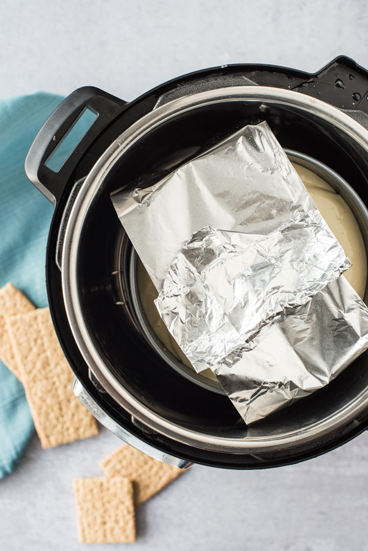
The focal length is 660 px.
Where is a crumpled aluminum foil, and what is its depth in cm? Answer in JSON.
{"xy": [212, 198], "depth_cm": 46.6}
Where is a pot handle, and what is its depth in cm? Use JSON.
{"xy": [61, 130], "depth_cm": 44.3}
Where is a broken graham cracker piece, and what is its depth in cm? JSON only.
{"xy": [48, 380], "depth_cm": 60.1}
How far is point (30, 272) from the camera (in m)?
0.607
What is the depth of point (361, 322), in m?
0.464
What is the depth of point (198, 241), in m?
0.465
